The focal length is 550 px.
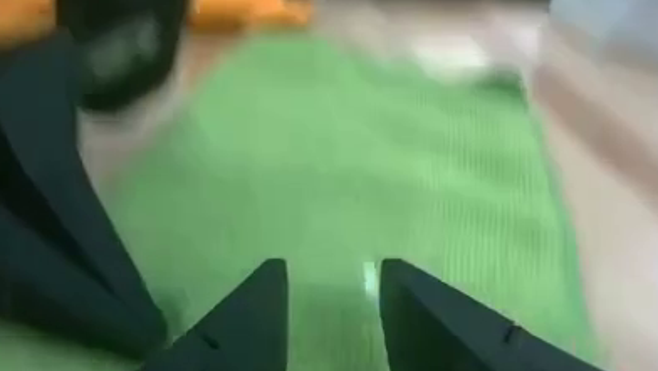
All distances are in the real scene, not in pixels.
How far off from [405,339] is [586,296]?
10.1 centimetres

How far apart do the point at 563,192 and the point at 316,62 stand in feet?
0.466

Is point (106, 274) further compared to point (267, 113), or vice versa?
point (267, 113)

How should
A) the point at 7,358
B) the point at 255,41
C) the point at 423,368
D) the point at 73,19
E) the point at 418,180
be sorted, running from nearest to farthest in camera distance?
the point at 423,368
the point at 7,358
the point at 73,19
the point at 418,180
the point at 255,41

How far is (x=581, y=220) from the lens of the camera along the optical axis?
0.662ft

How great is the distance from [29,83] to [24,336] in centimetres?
6.4

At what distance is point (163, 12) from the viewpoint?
0.180 meters

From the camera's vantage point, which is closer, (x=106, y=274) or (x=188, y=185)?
(x=106, y=274)

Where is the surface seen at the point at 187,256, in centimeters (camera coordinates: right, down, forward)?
(-4.3, 2.1, 16.1)

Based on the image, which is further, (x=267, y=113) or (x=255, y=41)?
(x=255, y=41)

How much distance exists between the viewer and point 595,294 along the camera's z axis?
170mm

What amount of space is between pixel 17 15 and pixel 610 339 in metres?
0.293

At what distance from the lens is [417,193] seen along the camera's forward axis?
20.3 cm

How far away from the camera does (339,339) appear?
0.141m

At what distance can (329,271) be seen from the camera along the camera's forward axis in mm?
162

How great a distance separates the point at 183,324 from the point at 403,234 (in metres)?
0.078

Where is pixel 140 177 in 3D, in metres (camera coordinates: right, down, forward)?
(-0.068, -0.003, 0.191)

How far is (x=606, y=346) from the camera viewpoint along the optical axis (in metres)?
0.153

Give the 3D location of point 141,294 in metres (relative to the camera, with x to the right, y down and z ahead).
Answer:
(-0.047, 0.027, 0.132)

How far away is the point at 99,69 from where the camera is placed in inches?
6.82

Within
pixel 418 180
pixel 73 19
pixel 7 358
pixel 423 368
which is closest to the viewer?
pixel 423 368

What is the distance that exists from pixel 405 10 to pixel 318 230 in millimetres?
265

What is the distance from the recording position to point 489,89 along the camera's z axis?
0.936ft
